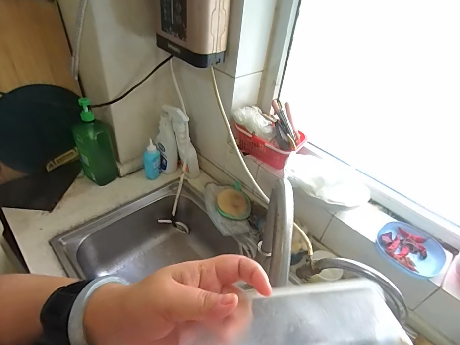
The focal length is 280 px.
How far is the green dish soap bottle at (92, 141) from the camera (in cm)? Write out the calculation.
Edges: (81, 97), (106, 184)
Physical span ≈ 28.0 cm
Apparent span = √((106 − 81)² + (184 − 97)²) = 91 px
Depth = focal length × physical span / apparent span = 280 × 28.0 / 91 = 86.2 cm
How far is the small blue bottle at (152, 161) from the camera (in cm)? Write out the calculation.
Edges: (151, 138), (151, 180)
Physical span ≈ 14.0 cm
Apparent span = 180 − 138 = 42 px
Depth = focal length × physical span / apparent span = 280 × 14.0 / 42 = 93.3 cm
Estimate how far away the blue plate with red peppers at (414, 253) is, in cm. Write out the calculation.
Edges: (379, 230), (441, 270)
Physical span ≈ 16.9 cm
Apparent span = √((441 − 379)² + (270 − 230)²) = 74 px
Depth = focal length × physical span / apparent span = 280 × 16.9 / 74 = 63.9 cm
